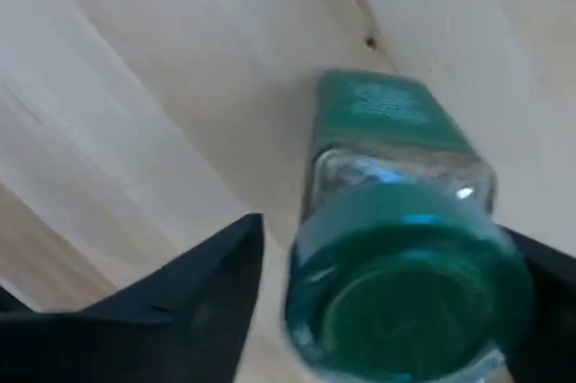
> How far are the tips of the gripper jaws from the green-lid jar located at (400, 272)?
Approximately 0.044 metres.
